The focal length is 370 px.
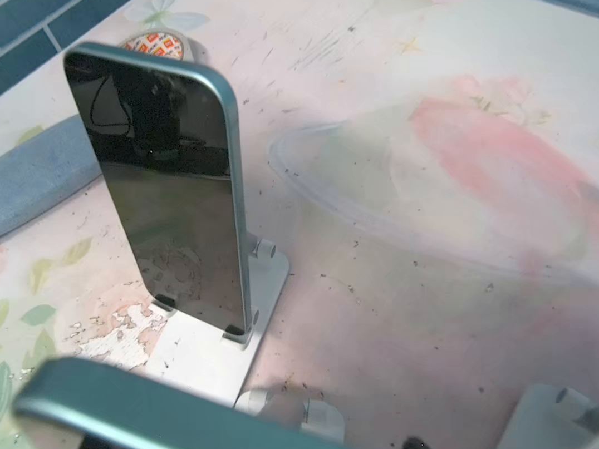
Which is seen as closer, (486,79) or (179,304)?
(179,304)

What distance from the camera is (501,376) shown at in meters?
0.235

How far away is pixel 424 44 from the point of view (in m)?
0.387

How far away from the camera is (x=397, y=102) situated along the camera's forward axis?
35.1 cm

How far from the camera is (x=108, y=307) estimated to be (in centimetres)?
26.7

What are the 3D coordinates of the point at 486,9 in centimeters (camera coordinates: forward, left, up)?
(40.6, -18.1, 19.8)

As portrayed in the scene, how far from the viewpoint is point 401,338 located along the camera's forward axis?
9.79 inches

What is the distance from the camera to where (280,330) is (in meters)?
0.254

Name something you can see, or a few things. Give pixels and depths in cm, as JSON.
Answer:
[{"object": "blue case", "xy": [20, 185], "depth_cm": 28.9}, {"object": "white phone stand", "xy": [212, 356], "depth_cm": 23.9}]

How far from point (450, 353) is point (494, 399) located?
32mm

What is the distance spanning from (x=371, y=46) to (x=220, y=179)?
0.312m

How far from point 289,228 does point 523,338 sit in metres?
0.164

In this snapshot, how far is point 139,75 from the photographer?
0.386 feet

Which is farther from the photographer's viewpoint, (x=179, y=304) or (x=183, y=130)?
(x=179, y=304)

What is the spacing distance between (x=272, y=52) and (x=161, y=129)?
30.2 centimetres

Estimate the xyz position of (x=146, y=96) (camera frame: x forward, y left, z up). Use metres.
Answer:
(0.122, 0.051, 0.039)

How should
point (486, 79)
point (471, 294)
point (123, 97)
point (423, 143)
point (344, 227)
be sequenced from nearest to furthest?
point (123, 97) → point (471, 294) → point (344, 227) → point (423, 143) → point (486, 79)

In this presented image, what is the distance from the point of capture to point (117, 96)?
0.411 ft
